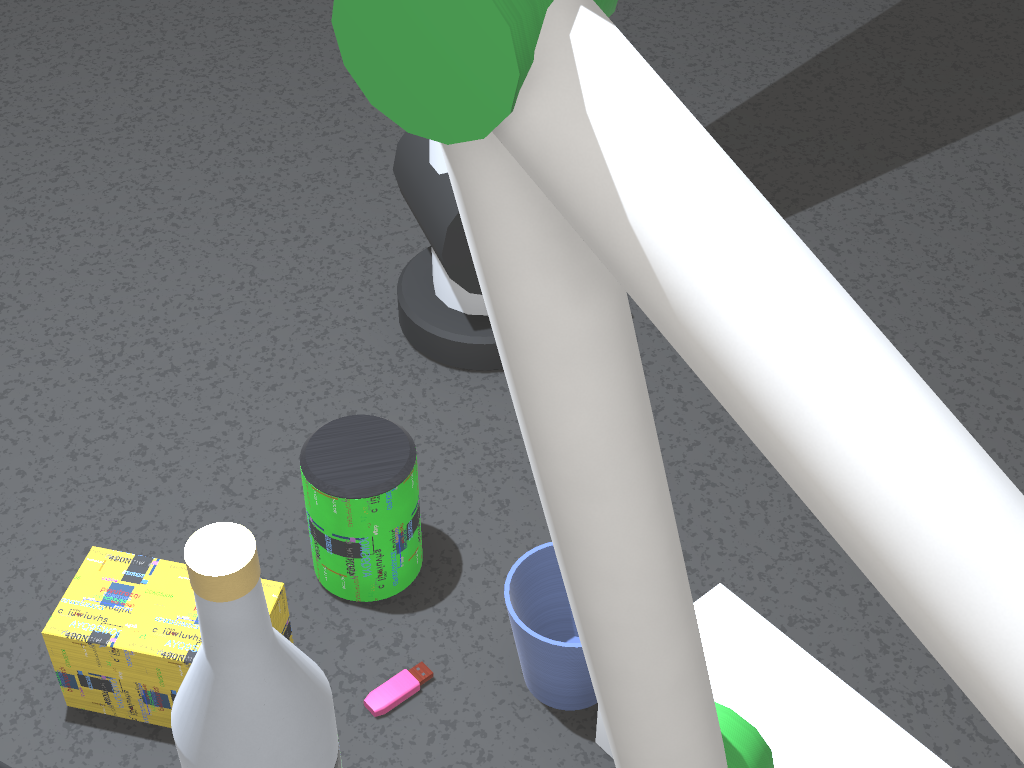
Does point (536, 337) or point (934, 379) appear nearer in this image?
point (536, 337)

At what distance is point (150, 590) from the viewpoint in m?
0.88

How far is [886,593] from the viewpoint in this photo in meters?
0.40

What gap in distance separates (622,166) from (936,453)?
0.380ft

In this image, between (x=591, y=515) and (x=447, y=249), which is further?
(x=447, y=249)

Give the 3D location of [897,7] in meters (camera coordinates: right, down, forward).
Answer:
(0.416, -0.406, 1.570)

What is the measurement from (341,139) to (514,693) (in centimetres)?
64.8

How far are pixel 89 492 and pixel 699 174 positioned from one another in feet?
2.44

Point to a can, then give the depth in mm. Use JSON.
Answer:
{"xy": [362, 507], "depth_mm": 904}

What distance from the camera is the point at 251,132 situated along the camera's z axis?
4.551ft

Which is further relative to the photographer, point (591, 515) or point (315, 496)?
point (315, 496)

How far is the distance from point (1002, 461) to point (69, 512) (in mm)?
676

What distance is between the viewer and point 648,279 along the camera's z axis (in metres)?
0.41

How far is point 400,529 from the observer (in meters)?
0.93

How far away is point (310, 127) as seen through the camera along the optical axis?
4.573 feet

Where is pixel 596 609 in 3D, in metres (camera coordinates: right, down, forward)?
(0.032, 0.086, 0.558)

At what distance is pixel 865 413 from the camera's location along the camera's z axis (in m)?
0.39

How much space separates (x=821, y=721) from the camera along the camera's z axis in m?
0.82
